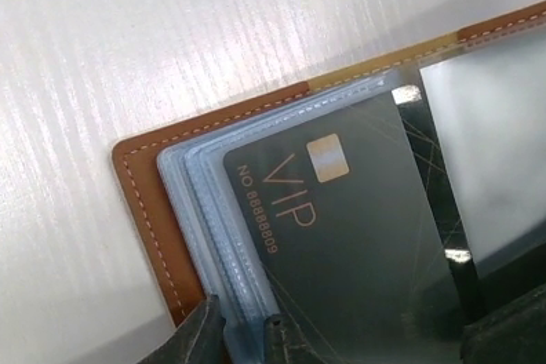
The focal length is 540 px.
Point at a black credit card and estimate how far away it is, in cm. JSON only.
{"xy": [330, 196], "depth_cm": 14.7}
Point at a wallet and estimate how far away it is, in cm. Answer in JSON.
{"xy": [545, 79], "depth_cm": 14.9}
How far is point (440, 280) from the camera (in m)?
0.15
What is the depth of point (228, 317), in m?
0.15
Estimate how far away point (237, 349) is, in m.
0.15
